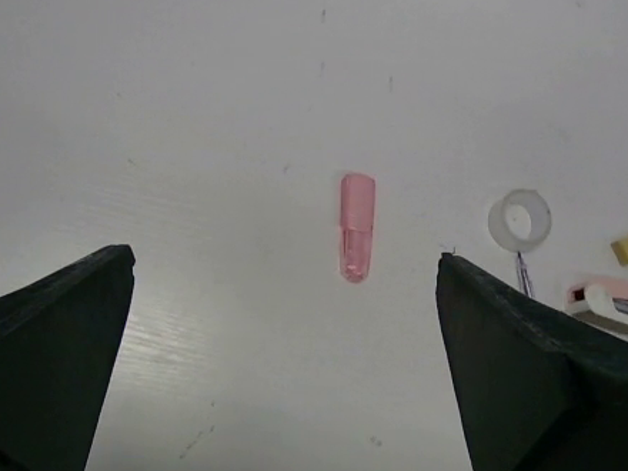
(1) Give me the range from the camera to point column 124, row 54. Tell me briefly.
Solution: Looks like 43.1 cm.
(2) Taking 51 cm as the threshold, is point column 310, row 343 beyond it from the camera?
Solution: No.
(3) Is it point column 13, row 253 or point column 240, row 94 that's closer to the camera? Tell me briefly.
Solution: I'd say point column 13, row 253.
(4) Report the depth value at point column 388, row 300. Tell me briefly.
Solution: Depth: 43.5 cm.
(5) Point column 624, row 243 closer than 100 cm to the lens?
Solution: Yes.
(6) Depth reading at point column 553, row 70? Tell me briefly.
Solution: The camera is 55.1 cm from point column 553, row 70.
